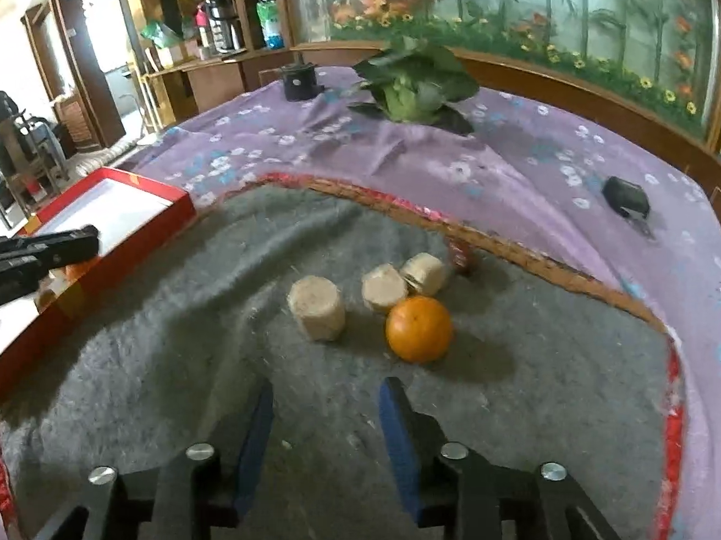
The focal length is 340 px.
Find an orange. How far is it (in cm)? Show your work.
Position in the image: (419, 323)
Edges: (419, 296), (419, 362)
Apparent size = 362 - 296 = 66 px
Real size ~ 3.3 cm
Depth = focal length * real size / apparent size = 340 * 3.3 / 66 = 17.0 cm
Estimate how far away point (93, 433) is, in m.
0.160
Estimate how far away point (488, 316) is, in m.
0.185
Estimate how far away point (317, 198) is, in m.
0.270
